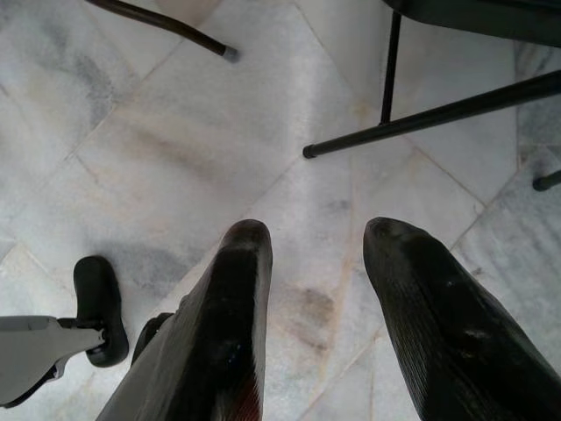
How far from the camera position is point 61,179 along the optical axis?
0.67m

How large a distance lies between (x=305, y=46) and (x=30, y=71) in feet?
1.78

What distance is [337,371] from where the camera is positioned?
2.112ft

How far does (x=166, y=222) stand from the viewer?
2.173 ft

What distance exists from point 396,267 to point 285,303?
1.976ft

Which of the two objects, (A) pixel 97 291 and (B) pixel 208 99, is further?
(B) pixel 208 99

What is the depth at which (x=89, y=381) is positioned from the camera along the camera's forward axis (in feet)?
2.11

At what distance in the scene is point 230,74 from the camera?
2.245ft

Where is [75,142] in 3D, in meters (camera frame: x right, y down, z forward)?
(-0.396, -0.120, 0.678)

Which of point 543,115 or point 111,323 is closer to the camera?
point 111,323

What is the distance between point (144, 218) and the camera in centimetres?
66.3

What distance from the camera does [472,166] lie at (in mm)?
674

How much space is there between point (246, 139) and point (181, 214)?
18.8 centimetres

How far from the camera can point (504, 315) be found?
63 millimetres

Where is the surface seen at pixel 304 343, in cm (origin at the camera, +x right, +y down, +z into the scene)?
(4.1, 25.3, 64.9)

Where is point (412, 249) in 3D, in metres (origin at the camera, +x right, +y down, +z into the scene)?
(0.027, 0.009, 0.074)

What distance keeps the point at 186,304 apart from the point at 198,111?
658mm

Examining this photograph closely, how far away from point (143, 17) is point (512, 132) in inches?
27.43

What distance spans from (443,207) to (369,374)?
1.105 ft

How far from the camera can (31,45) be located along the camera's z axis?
2.287ft
